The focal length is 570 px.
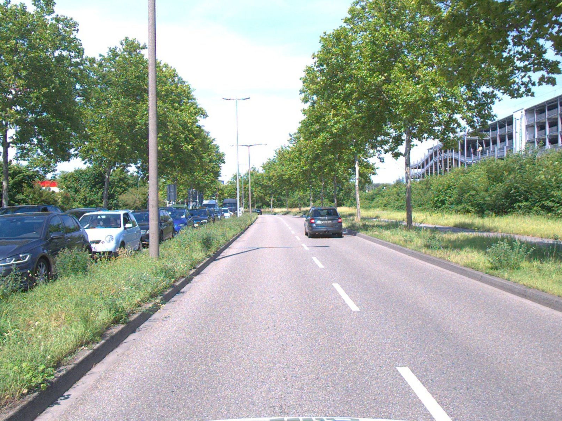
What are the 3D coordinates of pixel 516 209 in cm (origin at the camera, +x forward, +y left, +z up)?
(3671, -1530, 5)

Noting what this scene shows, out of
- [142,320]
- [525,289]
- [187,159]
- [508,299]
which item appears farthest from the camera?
[187,159]

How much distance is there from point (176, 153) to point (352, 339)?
47.4 metres

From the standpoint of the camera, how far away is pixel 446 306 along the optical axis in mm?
8536

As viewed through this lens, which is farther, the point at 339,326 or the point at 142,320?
the point at 142,320

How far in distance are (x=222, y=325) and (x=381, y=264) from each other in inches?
312

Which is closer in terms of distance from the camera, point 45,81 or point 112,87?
point 45,81

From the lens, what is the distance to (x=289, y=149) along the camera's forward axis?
71.1 m

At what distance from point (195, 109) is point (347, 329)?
153 feet

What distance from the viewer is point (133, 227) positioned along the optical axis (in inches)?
683

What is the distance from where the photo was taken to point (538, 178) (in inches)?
1404

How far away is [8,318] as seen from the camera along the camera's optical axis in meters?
5.90

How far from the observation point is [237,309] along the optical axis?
27.0ft

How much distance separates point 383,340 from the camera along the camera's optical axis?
646 cm

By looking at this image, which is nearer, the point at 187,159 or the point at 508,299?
the point at 508,299

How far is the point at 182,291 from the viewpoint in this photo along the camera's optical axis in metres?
10.3

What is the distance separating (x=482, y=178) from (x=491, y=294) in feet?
125

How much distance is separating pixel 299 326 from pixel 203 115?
165 ft

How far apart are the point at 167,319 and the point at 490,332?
13.6 ft

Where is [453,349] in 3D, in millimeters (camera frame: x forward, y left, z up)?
(6095, -1860, -1423)

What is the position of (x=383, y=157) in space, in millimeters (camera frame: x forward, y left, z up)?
(42539, -7706, 3795)

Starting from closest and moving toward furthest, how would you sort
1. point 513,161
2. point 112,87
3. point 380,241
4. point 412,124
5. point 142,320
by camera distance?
point 142,320, point 380,241, point 412,124, point 112,87, point 513,161

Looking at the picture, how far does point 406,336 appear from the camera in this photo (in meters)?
6.54
